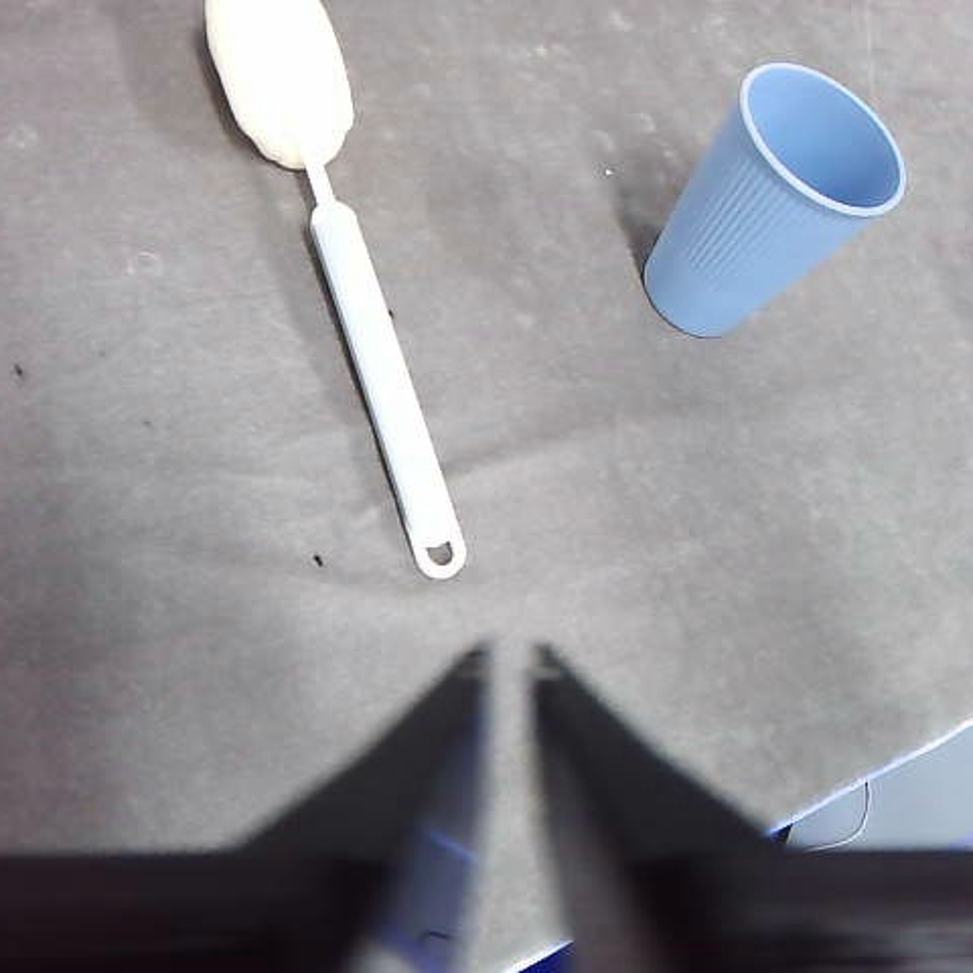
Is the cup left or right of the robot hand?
Hmm, right.
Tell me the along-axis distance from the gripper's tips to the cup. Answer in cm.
Looks like 27.8 centimeters.
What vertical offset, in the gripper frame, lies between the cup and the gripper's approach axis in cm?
Looks like 5.5 centimeters up.
